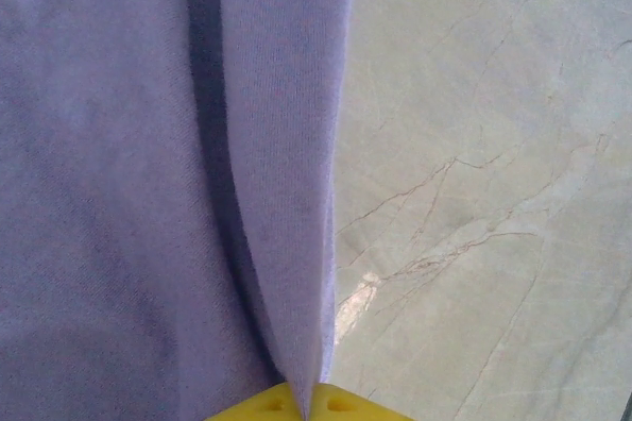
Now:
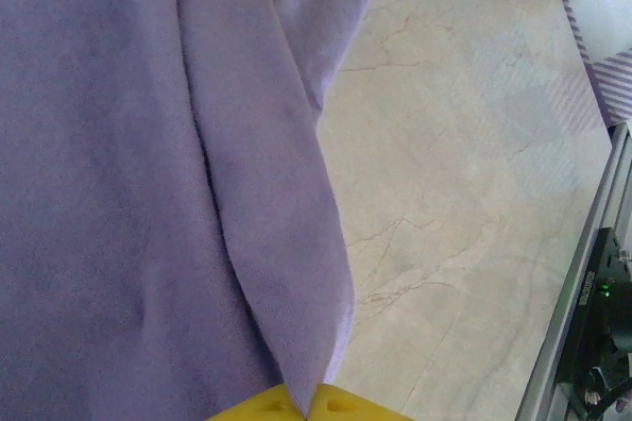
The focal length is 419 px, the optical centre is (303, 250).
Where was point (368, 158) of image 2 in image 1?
[398, 92]
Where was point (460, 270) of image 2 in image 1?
[542, 213]
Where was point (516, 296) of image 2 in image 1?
[628, 234]
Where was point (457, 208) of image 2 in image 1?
[532, 135]
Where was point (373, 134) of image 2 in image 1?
[403, 59]
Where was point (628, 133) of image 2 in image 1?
out of view
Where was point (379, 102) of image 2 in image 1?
[409, 16]
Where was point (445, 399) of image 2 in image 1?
[531, 373]
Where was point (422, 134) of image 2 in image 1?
[474, 46]
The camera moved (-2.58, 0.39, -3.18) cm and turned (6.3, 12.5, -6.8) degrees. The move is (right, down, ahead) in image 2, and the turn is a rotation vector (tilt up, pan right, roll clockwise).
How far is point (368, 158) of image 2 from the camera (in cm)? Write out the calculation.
Match in image 1: (398, 92)
Lens distortion: small
Corrected for the turn = (398, 92) rotated by (-6.3, -12.5, 6.8) degrees = (318, 153)
Parallax in x = 318 - 368 = -50 px
Pixels from centre = 318 - 303 = 15 px
Depth = (focal length × move right - pixels from centre × move ahead) / parallax = (419 × (-2.58) - 15 × (-3.18)) / (-50) = (-1081.02 - (-47.7)) / (-50) = -1033.32 / (-50) = 20.7 cm
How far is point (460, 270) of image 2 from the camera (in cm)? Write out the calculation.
Match in image 1: (542, 213)
Lens distortion: small
Corrected for the turn = (542, 213) rotated by (-6.3, -12.5, 6.8) degrees = (433, 281)
Parallax in x = 433 - 460 = -27 px
Pixels from centre = 433 - 303 = 130 px
Depth = (focal length × move right - pixels from centre × move ahead) / parallax = (419 × (-2.58) - 130 × (-3.18)) / (-27) = (-1081.02 - (-413.4)) / (-27) = -667.62 / (-27) = 24.7 cm
